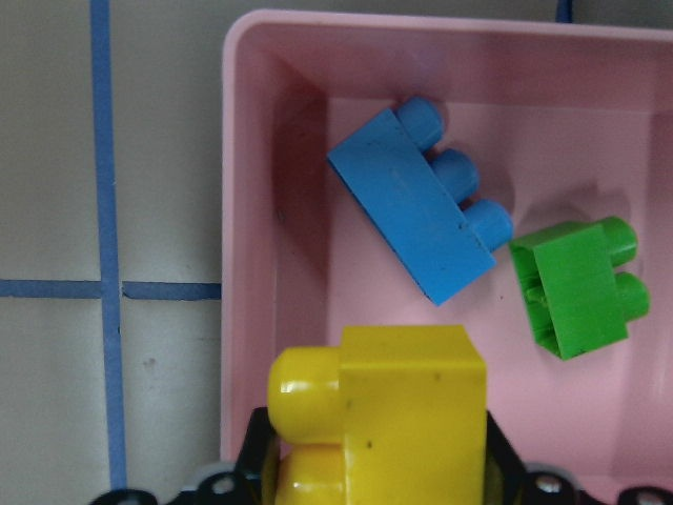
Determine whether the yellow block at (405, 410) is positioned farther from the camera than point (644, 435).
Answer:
No.
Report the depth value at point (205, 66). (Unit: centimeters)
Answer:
About 26.6 cm.
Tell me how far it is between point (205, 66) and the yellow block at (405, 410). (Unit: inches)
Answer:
About 8.7 in.
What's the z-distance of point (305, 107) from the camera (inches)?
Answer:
About 10.5 in.
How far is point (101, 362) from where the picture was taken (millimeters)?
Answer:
About 287 mm.
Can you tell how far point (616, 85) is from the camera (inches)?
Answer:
About 9.0 in.
